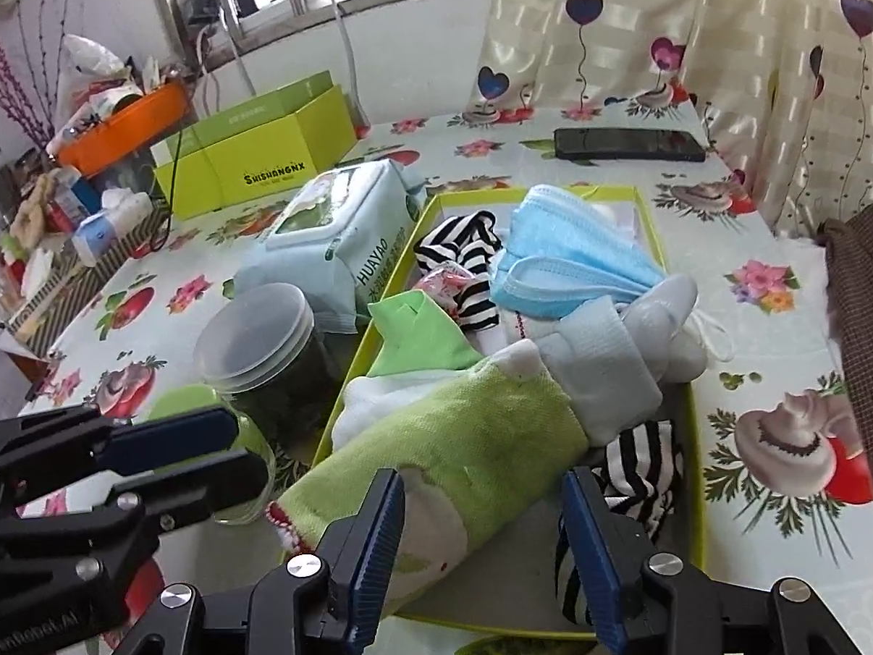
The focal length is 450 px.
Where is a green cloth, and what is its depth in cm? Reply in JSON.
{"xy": [423, 339], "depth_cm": 19.3}
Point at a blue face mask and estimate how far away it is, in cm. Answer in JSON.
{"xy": [563, 258], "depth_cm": 17.7}
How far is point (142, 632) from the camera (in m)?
0.05
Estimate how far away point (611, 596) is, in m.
0.07
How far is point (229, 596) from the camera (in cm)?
7.0
